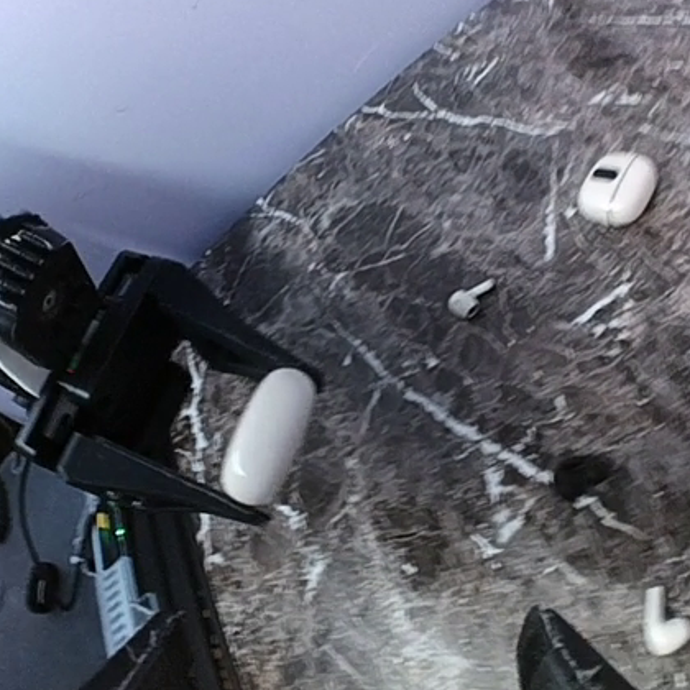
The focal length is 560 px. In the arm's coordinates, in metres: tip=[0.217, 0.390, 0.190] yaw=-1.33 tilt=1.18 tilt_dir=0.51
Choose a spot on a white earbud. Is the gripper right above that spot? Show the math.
White earbud: pixel (666, 634)
Going straight down, the gripper lands at: (572, 676)
Gap right in the image ≈ 0.047 m
Gap up in the image ≈ 0.009 m
Image right, in the arm's axes = (cos(yaw), sin(yaw)) = (cos(-1.33), sin(-1.33)) = (0.238, -0.971)
Image up, in the arm's axes = (-sin(yaw), cos(yaw)) = (0.971, 0.238)
Move = gap right × image right + gap up × image up = 0.047 × (0.238, -0.971) + 0.009 × (0.971, 0.238) = (0.020, -0.043) m
Goal = tip + move = (0.217, 0.390) + (0.020, -0.043) = (0.237, 0.347) m
Length of the move = √(0.020² + (-0.043)²) = 0.047 m
Lined up (within 0.02 m)? 0.047 ≥ 0.02, so no
